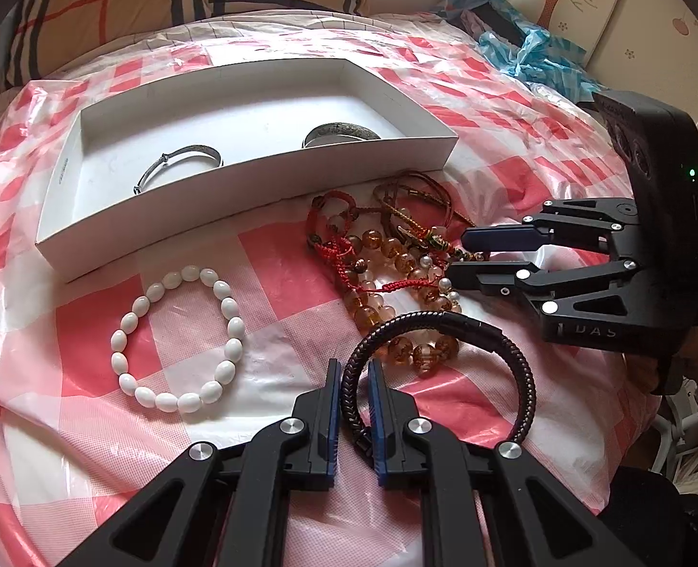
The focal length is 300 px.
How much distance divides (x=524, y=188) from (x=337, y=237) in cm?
19.7

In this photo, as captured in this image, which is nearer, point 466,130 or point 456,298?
point 456,298

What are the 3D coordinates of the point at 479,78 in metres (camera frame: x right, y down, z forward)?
(0.282, -0.452, 0.487)

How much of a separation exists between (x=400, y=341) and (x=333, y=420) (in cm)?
5.5

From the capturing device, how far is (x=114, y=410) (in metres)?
0.081

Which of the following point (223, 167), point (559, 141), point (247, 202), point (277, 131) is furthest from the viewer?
point (559, 141)

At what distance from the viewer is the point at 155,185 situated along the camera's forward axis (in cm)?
15.9

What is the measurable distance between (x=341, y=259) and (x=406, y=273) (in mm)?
38

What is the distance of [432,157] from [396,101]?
86 mm

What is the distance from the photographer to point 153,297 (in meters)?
0.116

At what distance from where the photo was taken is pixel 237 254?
0.143m

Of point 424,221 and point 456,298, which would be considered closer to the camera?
point 456,298

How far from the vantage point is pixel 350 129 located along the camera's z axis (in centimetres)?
22.1

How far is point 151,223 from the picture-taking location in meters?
0.124

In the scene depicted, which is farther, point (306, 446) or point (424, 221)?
point (424, 221)

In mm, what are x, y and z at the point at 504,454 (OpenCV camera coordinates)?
(42, 45, 61)

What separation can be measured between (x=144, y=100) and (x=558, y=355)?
37.3 centimetres

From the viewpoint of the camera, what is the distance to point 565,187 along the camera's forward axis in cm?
24.3

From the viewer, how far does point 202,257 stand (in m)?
0.137

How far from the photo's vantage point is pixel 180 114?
206 millimetres

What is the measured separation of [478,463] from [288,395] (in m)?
0.073

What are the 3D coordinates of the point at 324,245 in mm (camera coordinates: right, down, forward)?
(-13, -20, 158)

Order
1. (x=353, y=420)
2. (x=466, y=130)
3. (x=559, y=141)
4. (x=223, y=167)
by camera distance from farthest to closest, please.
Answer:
(x=559, y=141) → (x=466, y=130) → (x=223, y=167) → (x=353, y=420)
